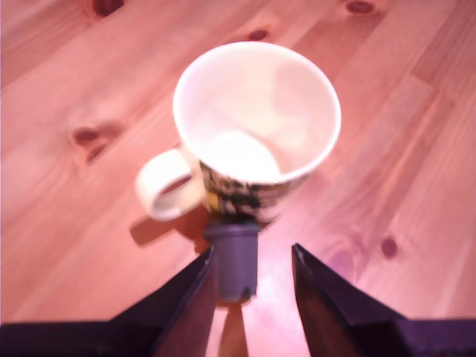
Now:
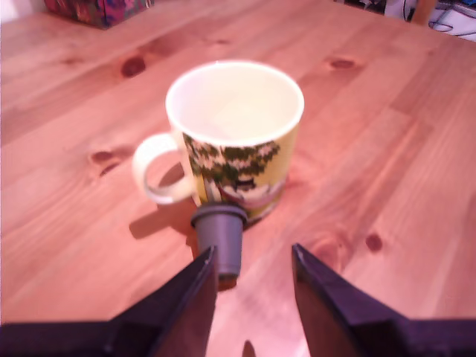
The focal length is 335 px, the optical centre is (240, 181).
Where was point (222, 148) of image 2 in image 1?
[247, 184]
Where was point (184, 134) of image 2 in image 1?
[200, 162]
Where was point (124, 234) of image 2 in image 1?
[126, 240]
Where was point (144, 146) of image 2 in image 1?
[151, 168]
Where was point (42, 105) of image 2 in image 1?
[0, 59]
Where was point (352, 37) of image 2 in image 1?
out of view
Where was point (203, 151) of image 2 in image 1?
[223, 181]
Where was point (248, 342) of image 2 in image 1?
out of view
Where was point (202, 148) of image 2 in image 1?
[223, 180]
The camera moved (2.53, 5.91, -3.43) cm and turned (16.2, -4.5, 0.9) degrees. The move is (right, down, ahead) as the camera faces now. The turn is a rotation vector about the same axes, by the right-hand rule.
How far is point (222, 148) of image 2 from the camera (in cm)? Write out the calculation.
Same point in image 1: (247, 184)
Lens distortion: small
Without the rotation = (247, 184) rotated by (-16.2, 4.5, -0.9) degrees = (275, 282)
Shift in y = 282 - 148 = 134 px
Pixels from centre = 282 - 181 = 101 px
Depth = (focal length * move down - pixels from centre * move ahead) / shift = (335 * 5.91 - 101 * (-3.43)) / 134 = (1979.85 - (-346.43)) / 134 = 2326.28 / 134 = 17.4 cm
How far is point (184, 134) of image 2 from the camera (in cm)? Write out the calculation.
Same point in image 1: (200, 162)
Lens distortion: small
Without the rotation = (200, 162) rotated by (-16.2, 4.5, -0.9) degrees = (226, 258)
Shift in y = 258 - 134 = 124 px
Pixels from centre = 258 - 181 = 77 px
Depth = (focal length * move down - pixels from centre * move ahead) / shift = (335 * 5.91 - 77 * (-3.43)) / 124 = (1979.85 - (-264.11)) / 124 = 2243.96 / 124 = 18.1 cm
